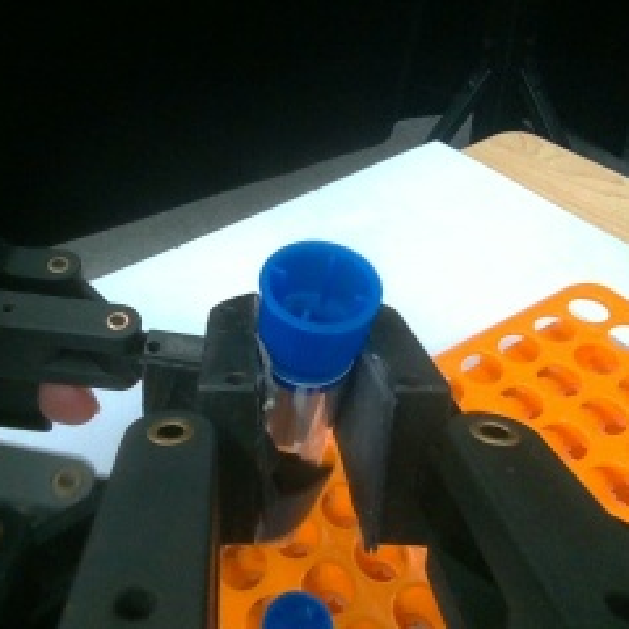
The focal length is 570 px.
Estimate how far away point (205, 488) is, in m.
0.053
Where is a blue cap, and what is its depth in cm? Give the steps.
Location: (318, 281)
Edges: (315, 386), (323, 242)
Size in the image = √((323 − 315)² + (386 − 242)²) = 144 px
True size ≈ 1.9 cm
Distance = focal length × true size / size in the image = 570 × 1.9 / 144 = 7.5 cm
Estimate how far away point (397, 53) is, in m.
1.316
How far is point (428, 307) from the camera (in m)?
0.355
